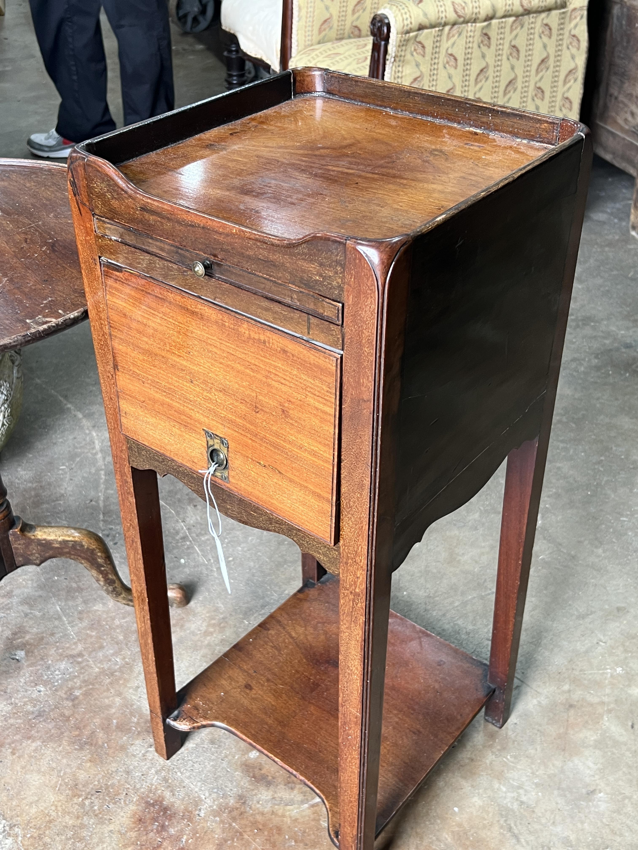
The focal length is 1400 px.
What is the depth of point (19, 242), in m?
1.778
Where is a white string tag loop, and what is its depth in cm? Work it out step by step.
Position in the image: (210, 523)
Edges: (208, 467), (229, 592)
Size in the image = √((229 − 208)² + (592 − 467)²) = 127 px
Actual size ≈ 13.1 cm
Distance from the camera = focal length × actual size / size in the image = 1400 × 13.1 / 127 = 144.4 cm
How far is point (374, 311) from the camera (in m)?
1.200
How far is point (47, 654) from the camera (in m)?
1.980
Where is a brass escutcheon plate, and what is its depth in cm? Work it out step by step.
Position in the image: (217, 454)
Edges: (211, 431), (226, 483)
Size in the image = √((226 − 211)² + (483 − 431)²) = 54 px
Actual size ≈ 5.5 cm
Distance from the camera = focal length × actual size / size in the image = 1400 × 5.5 / 54 = 142.6 cm
